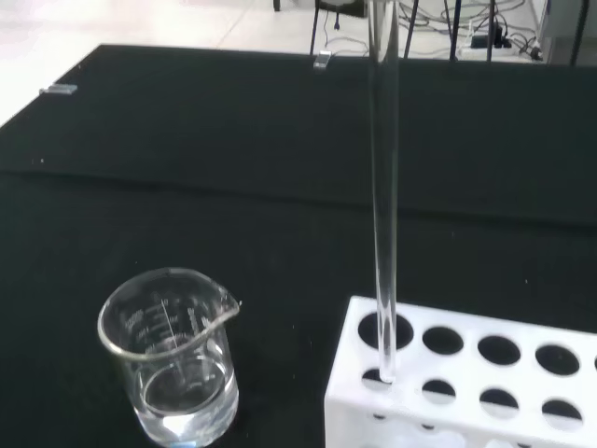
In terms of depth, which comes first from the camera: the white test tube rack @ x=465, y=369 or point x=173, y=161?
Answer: It's the white test tube rack @ x=465, y=369.
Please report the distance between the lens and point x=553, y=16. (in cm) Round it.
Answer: Somewhere near 208 centimetres.
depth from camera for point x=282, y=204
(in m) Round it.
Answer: Depth: 0.54 metres.
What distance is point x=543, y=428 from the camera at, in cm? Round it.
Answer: About 26 centimetres from the camera.
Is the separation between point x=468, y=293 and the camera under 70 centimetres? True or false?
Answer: True
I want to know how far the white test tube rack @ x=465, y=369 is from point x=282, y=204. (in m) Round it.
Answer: I get 0.29 metres.
